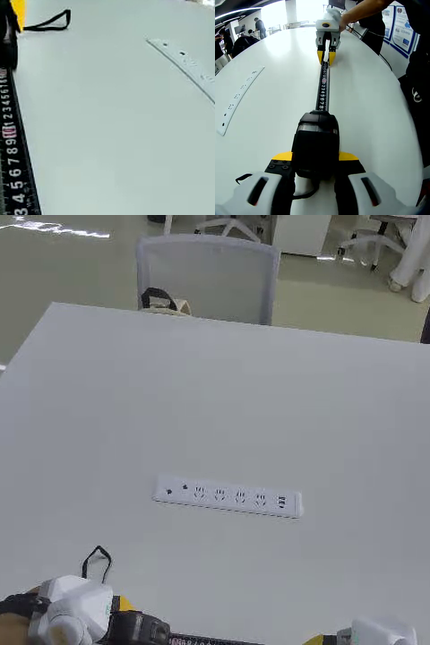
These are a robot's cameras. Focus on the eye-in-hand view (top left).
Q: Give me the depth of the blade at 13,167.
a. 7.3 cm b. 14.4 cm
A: b
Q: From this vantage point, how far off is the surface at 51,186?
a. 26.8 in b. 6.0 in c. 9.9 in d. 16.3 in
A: b
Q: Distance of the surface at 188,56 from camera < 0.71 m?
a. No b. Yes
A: b
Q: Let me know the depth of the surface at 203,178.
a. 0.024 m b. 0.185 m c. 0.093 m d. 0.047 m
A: b
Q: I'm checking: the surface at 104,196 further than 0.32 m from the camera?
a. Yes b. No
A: b
